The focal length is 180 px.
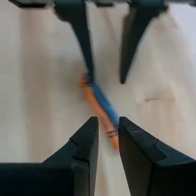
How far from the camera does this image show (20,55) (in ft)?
0.728

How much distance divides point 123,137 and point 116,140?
0.283 feet

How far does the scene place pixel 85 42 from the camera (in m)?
0.166

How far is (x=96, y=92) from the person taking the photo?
197mm

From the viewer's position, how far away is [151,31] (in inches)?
9.26

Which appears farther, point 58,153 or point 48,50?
point 48,50

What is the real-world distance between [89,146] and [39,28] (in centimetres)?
21.9

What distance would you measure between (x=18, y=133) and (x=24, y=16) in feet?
0.562

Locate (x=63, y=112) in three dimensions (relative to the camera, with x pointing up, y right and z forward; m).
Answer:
(-0.015, -0.036, 0.190)

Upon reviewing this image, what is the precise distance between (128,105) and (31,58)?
0.133m

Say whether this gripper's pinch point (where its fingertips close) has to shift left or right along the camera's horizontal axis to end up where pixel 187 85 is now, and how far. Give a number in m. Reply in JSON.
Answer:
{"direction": "right", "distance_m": 0.093}

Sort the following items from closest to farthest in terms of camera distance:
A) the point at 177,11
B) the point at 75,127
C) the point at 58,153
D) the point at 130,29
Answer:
the point at 58,153
the point at 130,29
the point at 75,127
the point at 177,11

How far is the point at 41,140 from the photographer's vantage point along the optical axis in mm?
178

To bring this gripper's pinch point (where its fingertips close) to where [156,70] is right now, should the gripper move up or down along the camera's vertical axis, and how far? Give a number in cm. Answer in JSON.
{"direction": "up", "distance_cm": 5.0}

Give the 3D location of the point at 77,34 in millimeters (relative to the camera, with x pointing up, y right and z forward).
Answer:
(58, -19, 162)

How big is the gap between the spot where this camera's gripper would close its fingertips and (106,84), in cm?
9.9

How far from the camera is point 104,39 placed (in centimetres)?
23.0

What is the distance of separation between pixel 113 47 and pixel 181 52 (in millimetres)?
85

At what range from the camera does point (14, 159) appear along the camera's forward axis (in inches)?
6.70

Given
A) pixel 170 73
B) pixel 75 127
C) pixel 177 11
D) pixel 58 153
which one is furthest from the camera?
pixel 177 11

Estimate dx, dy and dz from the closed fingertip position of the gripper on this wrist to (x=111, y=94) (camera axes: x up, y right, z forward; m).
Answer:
(0.022, 0.007, 0.088)

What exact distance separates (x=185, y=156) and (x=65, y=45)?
20.0cm

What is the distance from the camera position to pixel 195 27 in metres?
0.237

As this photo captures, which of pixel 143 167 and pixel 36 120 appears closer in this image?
pixel 143 167

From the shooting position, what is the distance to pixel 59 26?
0.791ft

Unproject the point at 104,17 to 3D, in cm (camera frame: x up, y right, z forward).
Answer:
(11.2, 0.9, 24.7)
